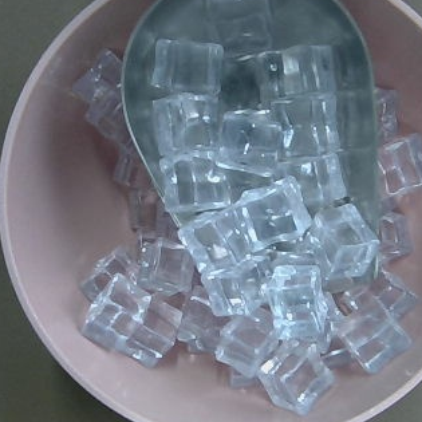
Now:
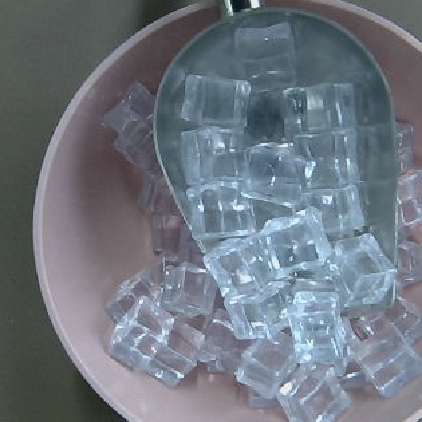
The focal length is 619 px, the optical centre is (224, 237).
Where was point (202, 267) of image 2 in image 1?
[179, 242]
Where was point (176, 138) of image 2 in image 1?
[147, 107]
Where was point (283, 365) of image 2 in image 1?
[263, 342]
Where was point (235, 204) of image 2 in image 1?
[210, 175]
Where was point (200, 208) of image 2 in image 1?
[173, 179]
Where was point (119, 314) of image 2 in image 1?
[94, 292]
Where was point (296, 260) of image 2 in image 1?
[274, 232]
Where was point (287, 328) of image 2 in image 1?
[266, 304]
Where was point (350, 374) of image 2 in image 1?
[334, 351]
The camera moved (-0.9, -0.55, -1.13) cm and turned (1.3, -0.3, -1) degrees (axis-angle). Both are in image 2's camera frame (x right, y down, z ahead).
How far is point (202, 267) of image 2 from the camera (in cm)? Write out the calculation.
Match in image 1: (179, 242)
Lens distortion: small
Without the rotation = (179, 242) rotated by (-1.3, 0.3, 1) degrees = (182, 255)
Parallax in x = 182 - 202 = -20 px
Pixels from centre = 182 - 224 = -42 px
Depth = (focal length × move right - pixels from centre × move ahead) / parallax = (619 × (-0.9) - (-42) × (-1.13)) / (-20) = (-557.1 - 47.46) / (-20) = -604.56 / (-20) = 30.2 cm
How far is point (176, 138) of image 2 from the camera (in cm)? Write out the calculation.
Match in image 1: (147, 107)
Lens distortion: small
Without the rotation = (147, 107) rotated by (-1.3, 0.3, 1) degrees = (153, 120)
Parallax in x = 153 - 176 = -23 px
Pixels from centre = 153 - 224 = -71 px
Depth = (focal length × move right - pixels from centre × move ahead) / parallax = (619 × (-0.9) - (-71) × (-1.13)) / (-23) = (-557.1 - 80.23) / (-23) = -637.33 / (-23) = 27.7 cm
